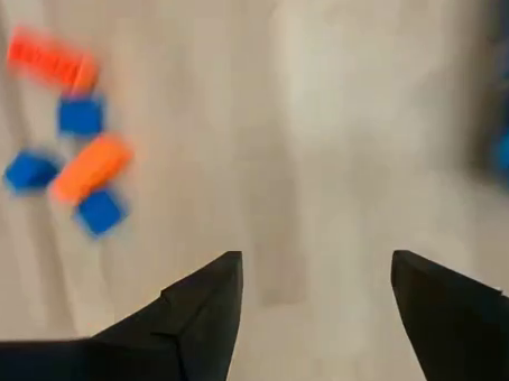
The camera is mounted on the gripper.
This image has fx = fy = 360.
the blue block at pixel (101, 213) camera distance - 31 cm
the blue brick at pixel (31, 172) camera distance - 30 cm
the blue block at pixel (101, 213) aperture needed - 3 cm
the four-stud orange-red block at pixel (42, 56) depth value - 30 cm
